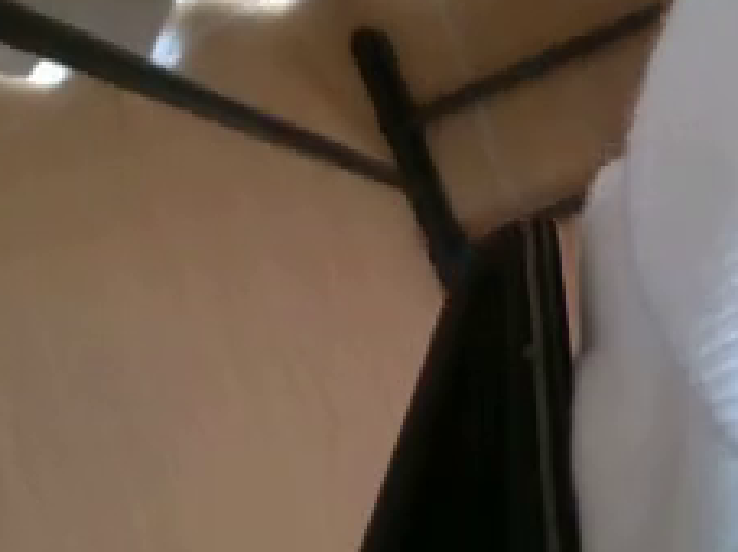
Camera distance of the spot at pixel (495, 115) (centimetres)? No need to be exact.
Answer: I'd estimate 122 centimetres.
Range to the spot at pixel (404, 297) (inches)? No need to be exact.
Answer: Close to 49 inches.
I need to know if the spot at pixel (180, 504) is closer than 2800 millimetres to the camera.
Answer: yes
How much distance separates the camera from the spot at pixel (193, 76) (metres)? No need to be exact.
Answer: It's about 1.36 metres away.
